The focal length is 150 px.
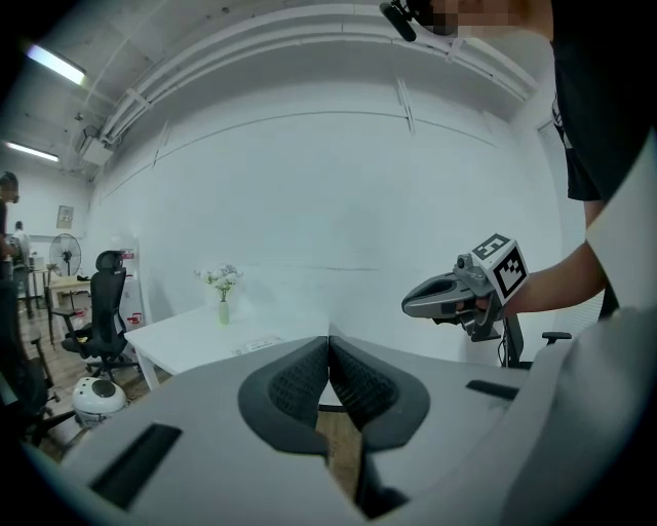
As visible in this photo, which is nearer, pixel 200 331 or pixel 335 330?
pixel 200 331

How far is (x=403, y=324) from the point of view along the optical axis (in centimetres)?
90.8

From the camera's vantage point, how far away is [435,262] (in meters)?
0.895

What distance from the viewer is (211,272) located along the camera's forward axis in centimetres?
67.8

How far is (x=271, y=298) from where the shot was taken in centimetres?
94.4

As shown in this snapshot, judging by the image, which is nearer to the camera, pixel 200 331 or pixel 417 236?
pixel 200 331

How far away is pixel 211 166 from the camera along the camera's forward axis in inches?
37.79

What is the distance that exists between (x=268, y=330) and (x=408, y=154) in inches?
56.07

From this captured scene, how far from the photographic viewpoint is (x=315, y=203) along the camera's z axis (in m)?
0.924

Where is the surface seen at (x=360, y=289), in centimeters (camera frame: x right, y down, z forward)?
(18.8, 16.3, 91.8)

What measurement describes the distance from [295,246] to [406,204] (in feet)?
2.453

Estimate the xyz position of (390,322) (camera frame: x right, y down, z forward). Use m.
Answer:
(0.386, 0.380, 0.912)

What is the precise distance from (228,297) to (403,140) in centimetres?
168.2

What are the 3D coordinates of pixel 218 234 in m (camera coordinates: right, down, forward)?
(-0.793, -0.196, 0.959)

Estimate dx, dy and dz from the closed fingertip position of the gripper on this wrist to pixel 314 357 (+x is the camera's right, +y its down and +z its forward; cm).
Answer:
(-1.7, 0.5, -2.3)

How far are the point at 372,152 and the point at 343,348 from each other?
3.850 ft

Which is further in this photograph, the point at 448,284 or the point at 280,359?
the point at 448,284

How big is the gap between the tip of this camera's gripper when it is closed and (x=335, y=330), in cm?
90.1

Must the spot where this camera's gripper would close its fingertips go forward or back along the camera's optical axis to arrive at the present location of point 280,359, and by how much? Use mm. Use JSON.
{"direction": "back", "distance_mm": 38}

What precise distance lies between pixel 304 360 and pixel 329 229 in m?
0.882

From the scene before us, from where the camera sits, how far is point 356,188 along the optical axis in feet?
2.992

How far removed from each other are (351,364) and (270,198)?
1058 mm

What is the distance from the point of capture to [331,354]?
99mm

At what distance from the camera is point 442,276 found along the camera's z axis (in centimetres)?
24.1

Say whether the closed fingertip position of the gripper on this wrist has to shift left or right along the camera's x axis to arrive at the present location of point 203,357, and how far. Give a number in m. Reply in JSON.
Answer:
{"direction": "left", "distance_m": 0.495}

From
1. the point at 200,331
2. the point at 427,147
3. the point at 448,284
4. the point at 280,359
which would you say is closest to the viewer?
the point at 280,359

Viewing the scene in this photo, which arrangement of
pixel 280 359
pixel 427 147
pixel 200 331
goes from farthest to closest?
pixel 427 147
pixel 200 331
pixel 280 359
